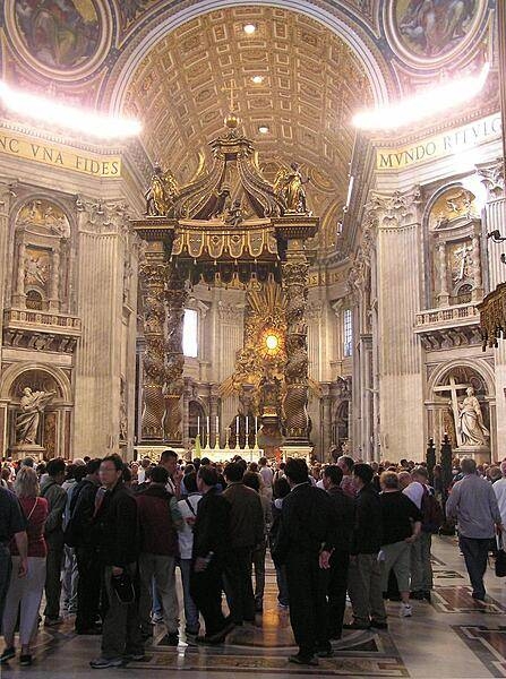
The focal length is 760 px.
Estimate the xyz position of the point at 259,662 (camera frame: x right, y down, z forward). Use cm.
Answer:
(5, 217, 512)

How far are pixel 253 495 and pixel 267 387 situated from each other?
21.9 meters

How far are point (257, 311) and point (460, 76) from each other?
47.8ft

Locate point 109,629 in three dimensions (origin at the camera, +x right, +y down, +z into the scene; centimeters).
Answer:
(-95, 191, 502)

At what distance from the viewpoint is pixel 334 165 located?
2741cm

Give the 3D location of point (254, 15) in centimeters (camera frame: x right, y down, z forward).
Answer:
(3, -895, 2103)

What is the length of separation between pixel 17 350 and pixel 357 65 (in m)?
11.5

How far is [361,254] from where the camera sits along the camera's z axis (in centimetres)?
2377

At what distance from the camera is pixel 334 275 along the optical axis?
3139 centimetres

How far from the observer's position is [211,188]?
1473cm

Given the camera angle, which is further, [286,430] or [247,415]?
[247,415]

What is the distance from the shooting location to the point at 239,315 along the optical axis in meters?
32.3

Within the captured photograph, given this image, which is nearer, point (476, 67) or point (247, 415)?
point (476, 67)

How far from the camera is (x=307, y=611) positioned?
506 centimetres

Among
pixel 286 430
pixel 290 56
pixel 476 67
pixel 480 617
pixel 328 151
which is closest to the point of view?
pixel 480 617

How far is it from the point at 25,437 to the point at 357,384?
37.9 ft

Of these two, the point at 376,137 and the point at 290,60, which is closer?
the point at 376,137

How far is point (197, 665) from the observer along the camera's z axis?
5004 millimetres

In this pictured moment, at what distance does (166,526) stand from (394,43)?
17.1 m

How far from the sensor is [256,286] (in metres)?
30.3

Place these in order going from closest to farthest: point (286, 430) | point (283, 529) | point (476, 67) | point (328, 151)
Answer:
point (283, 529)
point (286, 430)
point (476, 67)
point (328, 151)

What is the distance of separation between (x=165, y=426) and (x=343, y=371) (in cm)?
1661

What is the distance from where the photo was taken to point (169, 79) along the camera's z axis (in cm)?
2238
